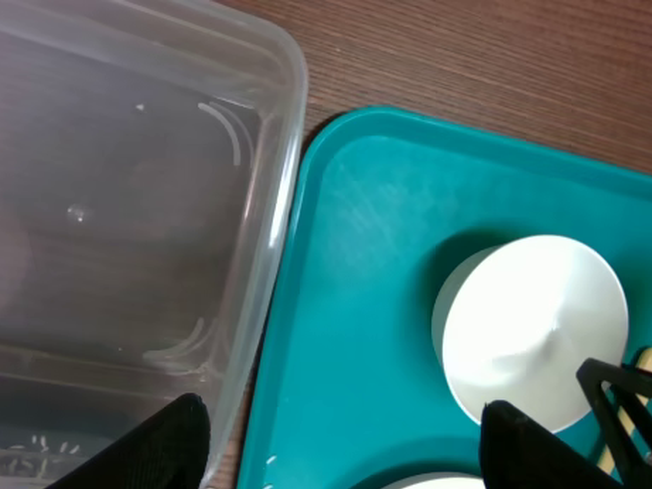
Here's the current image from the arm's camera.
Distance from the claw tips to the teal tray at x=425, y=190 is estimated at 21 cm.
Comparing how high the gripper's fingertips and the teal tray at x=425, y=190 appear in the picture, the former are lower.
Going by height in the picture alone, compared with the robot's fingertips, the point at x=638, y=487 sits lower.
